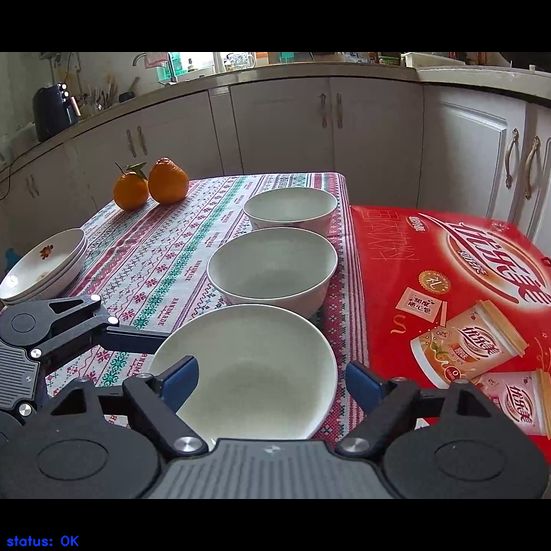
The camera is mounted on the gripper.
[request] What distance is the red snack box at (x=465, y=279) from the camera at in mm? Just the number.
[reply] 283
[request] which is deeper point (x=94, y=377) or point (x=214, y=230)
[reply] point (x=214, y=230)
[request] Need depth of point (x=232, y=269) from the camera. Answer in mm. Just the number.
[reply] 264
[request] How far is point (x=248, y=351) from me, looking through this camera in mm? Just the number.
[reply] 174
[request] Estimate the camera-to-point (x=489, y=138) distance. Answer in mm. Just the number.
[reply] 501
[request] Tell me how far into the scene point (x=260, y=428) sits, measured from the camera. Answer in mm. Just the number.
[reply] 138
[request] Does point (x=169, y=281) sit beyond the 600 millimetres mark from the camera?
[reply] no
